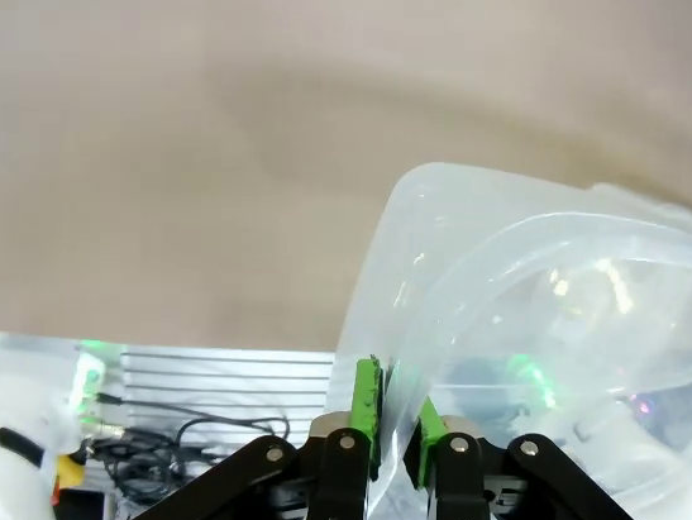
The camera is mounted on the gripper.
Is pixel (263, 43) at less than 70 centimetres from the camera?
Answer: yes
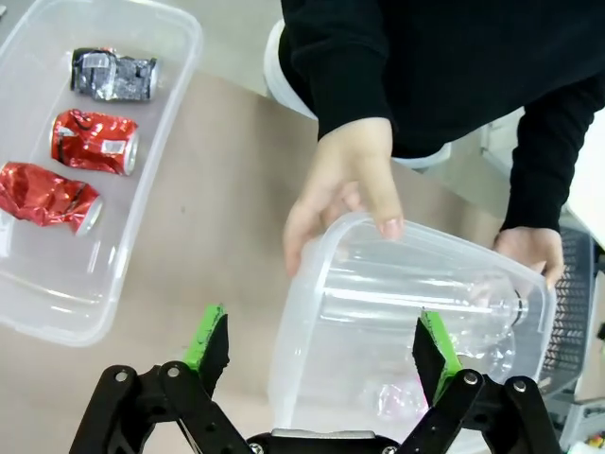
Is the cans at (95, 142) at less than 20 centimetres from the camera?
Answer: no
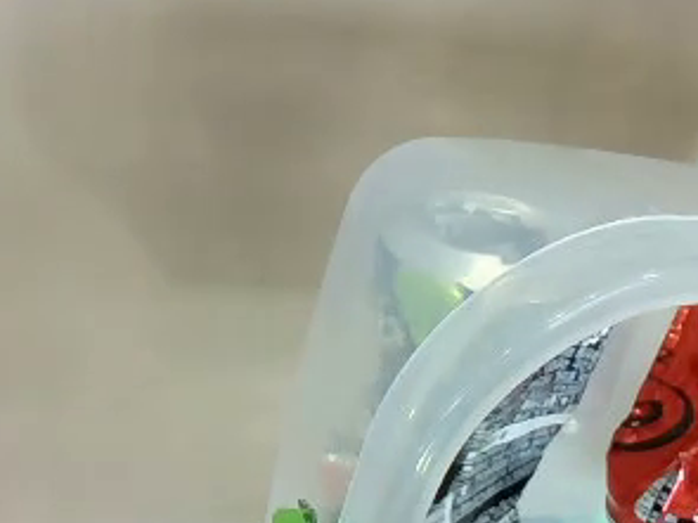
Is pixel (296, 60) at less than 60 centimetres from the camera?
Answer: yes
